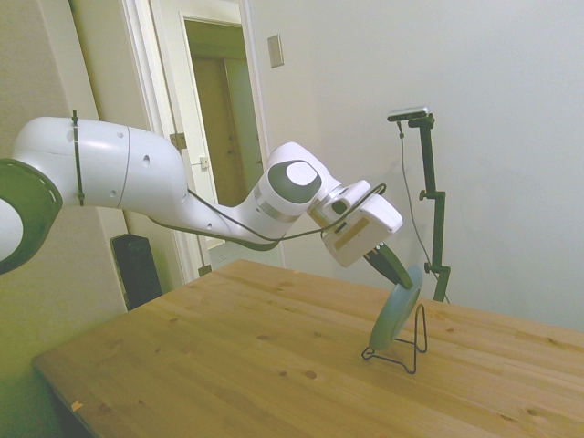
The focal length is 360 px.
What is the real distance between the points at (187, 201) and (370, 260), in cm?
35.1
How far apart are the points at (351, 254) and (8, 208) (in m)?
0.528
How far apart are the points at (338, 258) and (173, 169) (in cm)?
39.4
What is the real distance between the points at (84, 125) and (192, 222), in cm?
20.3
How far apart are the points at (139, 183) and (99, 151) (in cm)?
5.6
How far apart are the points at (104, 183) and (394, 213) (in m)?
0.425
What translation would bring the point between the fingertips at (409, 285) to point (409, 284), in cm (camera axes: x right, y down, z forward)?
-0.3, -0.3, -0.9
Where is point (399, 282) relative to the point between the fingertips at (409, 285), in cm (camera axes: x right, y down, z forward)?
-1.9, -0.5, -0.2
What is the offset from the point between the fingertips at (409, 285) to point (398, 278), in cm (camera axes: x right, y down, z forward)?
-2.2, -1.3, -0.8
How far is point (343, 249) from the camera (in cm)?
70.3
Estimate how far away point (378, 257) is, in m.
0.653
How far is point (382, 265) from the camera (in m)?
0.656
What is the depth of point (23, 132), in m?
0.398
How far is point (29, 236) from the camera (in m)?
0.350
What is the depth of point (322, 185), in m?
0.638
